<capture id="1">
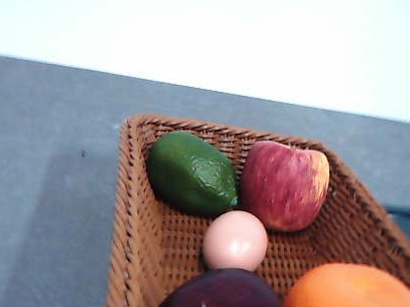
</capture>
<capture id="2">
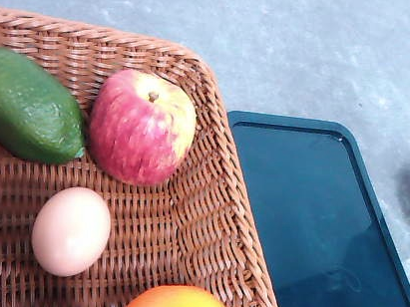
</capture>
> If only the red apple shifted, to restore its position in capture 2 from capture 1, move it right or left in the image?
Left
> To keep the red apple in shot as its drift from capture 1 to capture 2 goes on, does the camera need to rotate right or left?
Left
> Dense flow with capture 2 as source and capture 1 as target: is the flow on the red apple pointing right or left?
Right
